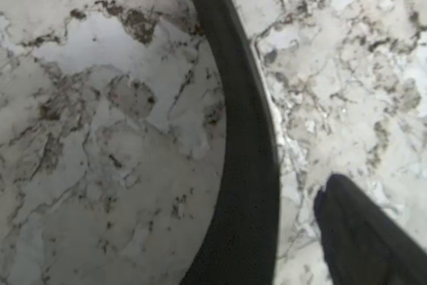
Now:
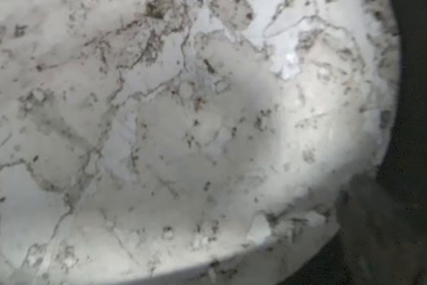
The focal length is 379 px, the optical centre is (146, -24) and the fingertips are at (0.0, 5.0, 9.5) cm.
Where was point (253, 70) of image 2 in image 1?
[162, 156]
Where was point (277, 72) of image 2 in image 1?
[187, 153]
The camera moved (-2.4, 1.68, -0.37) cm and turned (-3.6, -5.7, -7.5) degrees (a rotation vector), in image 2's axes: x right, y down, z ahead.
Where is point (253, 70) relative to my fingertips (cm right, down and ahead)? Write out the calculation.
Match in image 1: (162, 156)
Lens distortion: small
Corrected for the turn = (162, 156) rotated by (3.6, 5.7, 7.5) degrees = (177, 132)
Parallax in x = 177 - 253 = -76 px
Pixels from centre = 177 - 146 = 31 px
Depth = (focal length × move right - pixels from centre × move ahead) / parallax = (379 × (-2.4) - 31 × (-0.37)) / (-76) = (-909.6 - (-11.47)) / (-76) = -898.13 / (-76) = 11.8 cm
Right of the camera ≈ 3.3 cm
Down from the camera ≈ 2.7 cm
Offset = (right, down, depth) - fingertips = (3.3, 2.7, 11.8) - (0.0, 5.0, 9.5) = (3.3, -2.3, 2.3) cm
Between the fingers? no
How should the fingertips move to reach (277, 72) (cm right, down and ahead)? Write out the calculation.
Match in image 1: (187, 153)
Lens distortion: small
Corrected for the turn = (187, 153) rotated by (3.6, 5.7, 7.5) degrees = (202, 133)
Parallax in x = 202 - 277 = -75 px
Pixels from centre = 202 - 146 = 56 px
Depth = (focal length × move right - pixels from centre × move ahead) / parallax = (379 × (-2.4) - 56 × (-0.37)) / (-75) = (-909.6 - (-20.72)) / (-75) = -888.88 / (-75) = 11.9 cm
Right of the camera ≈ 4.1 cm
Down from the camera ≈ 2.8 cm
Offset = (right, down, depth) - fingertips = (4.1, 2.8, 11.9) - (0.0, 5.0, 9.5) = (4.1, -2.2, 2.4) cm
Between the fingers? no
